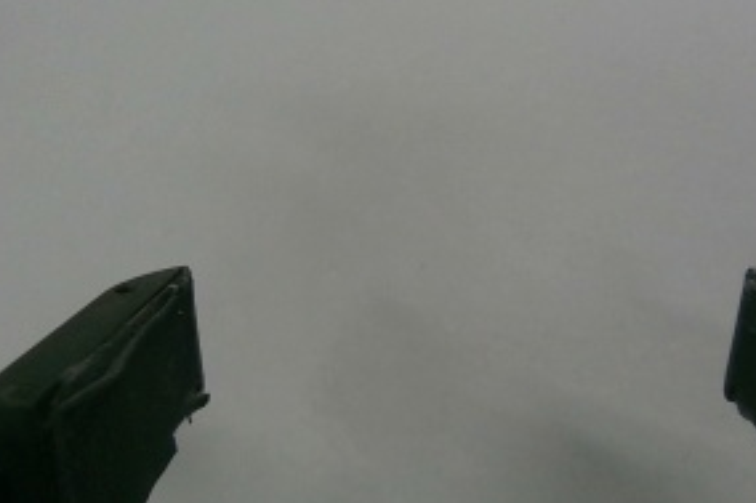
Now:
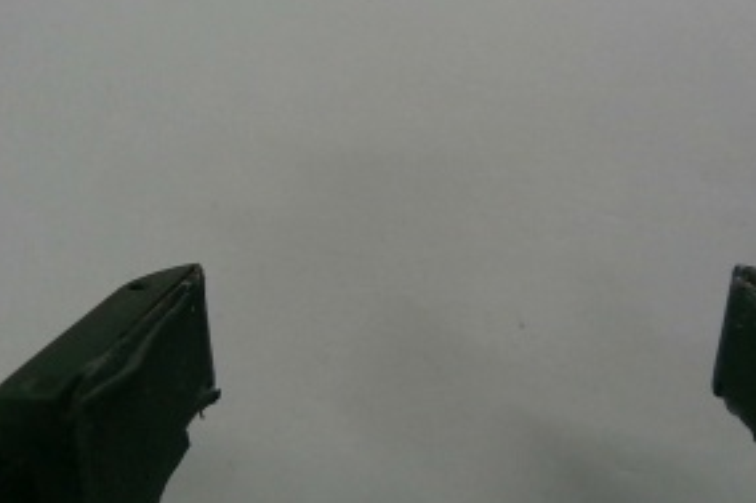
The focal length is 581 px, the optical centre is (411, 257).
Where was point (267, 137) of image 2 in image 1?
[475, 175]
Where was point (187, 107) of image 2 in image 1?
[381, 130]
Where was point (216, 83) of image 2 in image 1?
[411, 103]
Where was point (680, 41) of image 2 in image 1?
out of view
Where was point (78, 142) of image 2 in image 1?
[263, 163]
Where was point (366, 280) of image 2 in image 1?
[608, 369]
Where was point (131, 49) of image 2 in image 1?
[311, 52]
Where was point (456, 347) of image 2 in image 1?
[722, 466]
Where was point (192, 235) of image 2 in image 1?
[403, 292]
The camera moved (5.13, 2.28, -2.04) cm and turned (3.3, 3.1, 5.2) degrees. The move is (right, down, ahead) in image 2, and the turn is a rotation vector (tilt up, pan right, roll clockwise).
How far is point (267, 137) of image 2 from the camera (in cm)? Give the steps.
Match in image 1: (475, 175)
Lens distortion: small
With the camera's turn undone = (475, 175) rotated by (-3.3, -3.1, -5.2) degrees = (437, 205)
Parallax in x = 437 - 267 = 170 px
Pixels from centre = 437 - 411 = 26 px
Depth = (focal length * move right - pixels from centre * move ahead) / parallax = (581 * 5.13 - 26 * (-2.04)) / 170 = (2980.53 - (-53.04)) / 170 = 3033.57 / 170 = 17.8 cm
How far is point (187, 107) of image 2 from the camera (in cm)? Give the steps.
Match in image 1: (381, 130)
Lens distortion: small
With the camera's turn undone = (381, 130) rotated by (-3.3, -3.1, -5.2) degrees = (340, 169)
Parallax in x = 340 - 187 = 153 px
Pixels from centre = 340 - 411 = -71 px
Depth = (focal length * move right - pixels from centre * move ahead) / parallax = (581 * 5.13 - (-71) * (-2.04)) / 153 = (2980.53 - 144.84) / 153 = 2835.69 / 153 = 18.5 cm
